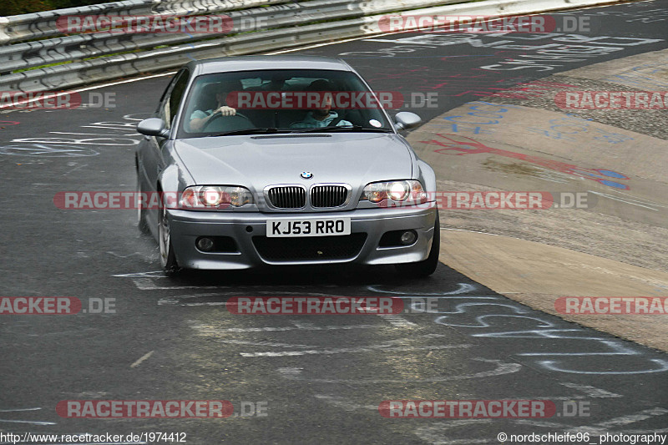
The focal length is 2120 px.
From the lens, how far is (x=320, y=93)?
16.7 meters

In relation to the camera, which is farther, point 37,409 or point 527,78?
point 527,78

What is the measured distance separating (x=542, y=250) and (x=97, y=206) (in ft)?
15.6

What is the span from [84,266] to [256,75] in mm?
2220

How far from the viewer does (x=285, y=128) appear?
16.2 metres

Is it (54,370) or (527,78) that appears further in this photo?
(527,78)

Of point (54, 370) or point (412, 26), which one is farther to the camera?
point (412, 26)

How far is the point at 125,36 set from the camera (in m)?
36.3

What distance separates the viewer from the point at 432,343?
40.0 feet

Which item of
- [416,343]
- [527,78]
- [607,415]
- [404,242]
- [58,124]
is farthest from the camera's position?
[527,78]

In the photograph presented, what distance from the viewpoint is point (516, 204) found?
22000 millimetres

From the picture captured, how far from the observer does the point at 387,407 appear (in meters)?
9.98

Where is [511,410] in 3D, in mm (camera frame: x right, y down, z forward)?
(835, 884, 9961)

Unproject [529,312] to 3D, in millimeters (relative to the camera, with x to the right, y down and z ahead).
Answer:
(1269, 584, 13719)

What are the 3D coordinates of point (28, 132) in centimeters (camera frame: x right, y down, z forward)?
(-396, -117, 2745)

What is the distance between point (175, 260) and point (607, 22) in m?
40.5

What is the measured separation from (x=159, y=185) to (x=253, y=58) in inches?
110

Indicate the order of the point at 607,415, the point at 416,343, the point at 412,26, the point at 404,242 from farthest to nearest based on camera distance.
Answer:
the point at 412,26 → the point at 404,242 → the point at 416,343 → the point at 607,415

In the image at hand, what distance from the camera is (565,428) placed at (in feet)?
31.1

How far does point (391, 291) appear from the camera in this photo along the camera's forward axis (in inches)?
575

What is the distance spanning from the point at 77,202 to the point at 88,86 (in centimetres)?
1476

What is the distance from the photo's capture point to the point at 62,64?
33.8 meters

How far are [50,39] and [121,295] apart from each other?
19623mm
